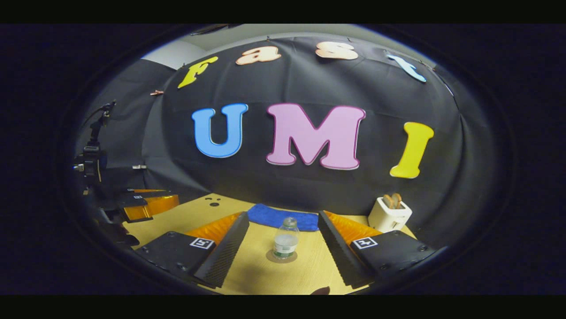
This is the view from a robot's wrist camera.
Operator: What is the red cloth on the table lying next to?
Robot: The cloth is blue, not red; it lies beside the clear container.
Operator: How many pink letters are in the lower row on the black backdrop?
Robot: One.
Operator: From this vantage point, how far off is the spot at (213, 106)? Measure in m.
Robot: approx. 0.686 metres
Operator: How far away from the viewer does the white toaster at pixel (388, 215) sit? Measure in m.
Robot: approx. 0.470 metres
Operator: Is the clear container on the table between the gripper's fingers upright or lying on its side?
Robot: Upright.
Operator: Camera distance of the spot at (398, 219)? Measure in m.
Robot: approx. 0.427 metres
